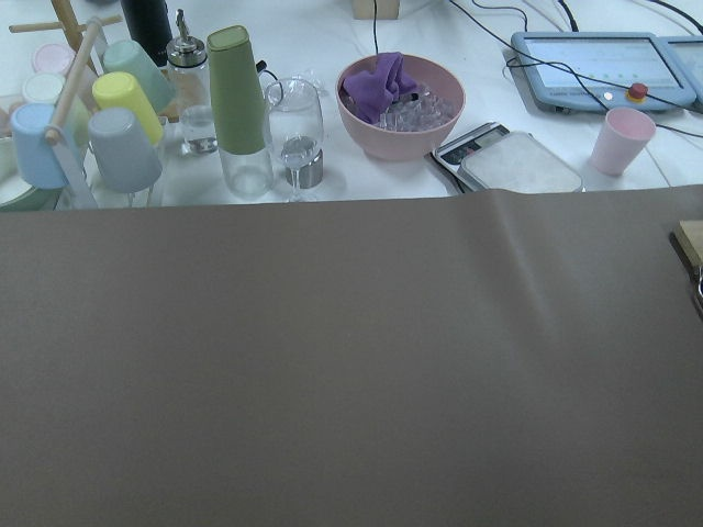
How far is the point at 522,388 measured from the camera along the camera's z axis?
49.3 centimetres

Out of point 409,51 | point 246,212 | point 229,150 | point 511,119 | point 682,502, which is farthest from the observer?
point 409,51

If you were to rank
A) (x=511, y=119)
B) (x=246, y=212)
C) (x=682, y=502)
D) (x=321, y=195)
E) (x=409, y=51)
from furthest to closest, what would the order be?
(x=409, y=51) > (x=511, y=119) > (x=321, y=195) > (x=246, y=212) > (x=682, y=502)

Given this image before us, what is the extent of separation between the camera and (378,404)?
1.561ft

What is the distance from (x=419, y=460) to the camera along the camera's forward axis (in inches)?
17.63

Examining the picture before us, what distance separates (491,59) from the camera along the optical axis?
1.01 meters

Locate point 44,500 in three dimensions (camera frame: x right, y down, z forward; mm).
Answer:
(-251, 191, 414)

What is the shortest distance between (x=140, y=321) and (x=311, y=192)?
0.34 meters

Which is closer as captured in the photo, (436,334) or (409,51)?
(436,334)

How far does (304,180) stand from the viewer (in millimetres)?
750

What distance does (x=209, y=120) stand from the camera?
0.75 meters

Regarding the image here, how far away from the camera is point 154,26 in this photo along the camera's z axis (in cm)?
80.3

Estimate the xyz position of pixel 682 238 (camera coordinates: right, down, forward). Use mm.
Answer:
(390, -33, 601)

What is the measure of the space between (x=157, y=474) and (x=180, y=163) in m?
0.50

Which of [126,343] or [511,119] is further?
[511,119]

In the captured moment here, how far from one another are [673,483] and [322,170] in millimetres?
574

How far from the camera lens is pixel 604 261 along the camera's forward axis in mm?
588

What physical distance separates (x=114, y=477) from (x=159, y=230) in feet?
0.88

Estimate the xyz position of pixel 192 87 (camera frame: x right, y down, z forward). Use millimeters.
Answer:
(-223, -251, 714)

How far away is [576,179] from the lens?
0.76 m

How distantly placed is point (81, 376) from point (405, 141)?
1.628 feet

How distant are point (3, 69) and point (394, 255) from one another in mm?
815
